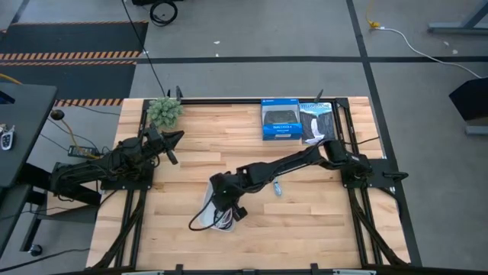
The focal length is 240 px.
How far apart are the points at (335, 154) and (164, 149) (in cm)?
58.8
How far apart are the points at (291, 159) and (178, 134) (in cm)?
44.3
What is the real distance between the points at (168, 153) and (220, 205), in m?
0.262
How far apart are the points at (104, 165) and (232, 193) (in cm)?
45.1
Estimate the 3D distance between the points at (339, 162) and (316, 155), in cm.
8.3
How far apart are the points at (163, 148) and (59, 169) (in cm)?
35.6
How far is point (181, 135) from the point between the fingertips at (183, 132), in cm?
1.5
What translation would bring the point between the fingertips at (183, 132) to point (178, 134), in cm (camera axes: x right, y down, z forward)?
-1.3, 0.9, -1.6
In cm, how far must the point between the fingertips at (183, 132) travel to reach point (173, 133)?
3.7
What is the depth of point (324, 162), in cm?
70.1
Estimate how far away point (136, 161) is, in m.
0.850
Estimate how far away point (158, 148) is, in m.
0.864
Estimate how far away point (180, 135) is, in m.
0.917
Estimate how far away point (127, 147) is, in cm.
78.2
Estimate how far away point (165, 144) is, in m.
0.881
